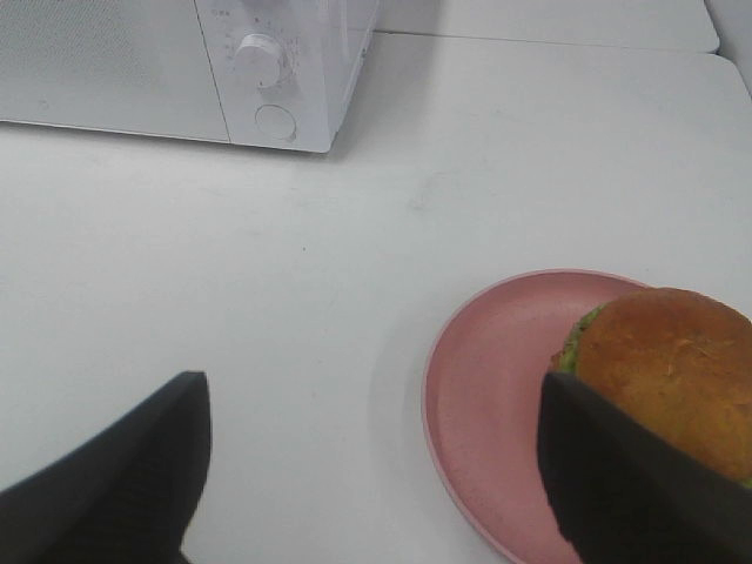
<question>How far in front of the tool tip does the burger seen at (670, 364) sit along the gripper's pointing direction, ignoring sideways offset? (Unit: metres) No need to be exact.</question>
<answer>About 0.15 m</answer>
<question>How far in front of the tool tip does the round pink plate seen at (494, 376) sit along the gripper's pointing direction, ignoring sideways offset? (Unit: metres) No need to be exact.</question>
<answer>About 0.23 m</answer>
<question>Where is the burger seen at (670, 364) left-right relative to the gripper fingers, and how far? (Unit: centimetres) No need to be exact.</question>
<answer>15 cm to the right</answer>
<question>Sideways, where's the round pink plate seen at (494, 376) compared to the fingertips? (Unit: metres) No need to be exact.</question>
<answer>0.08 m to the right</answer>
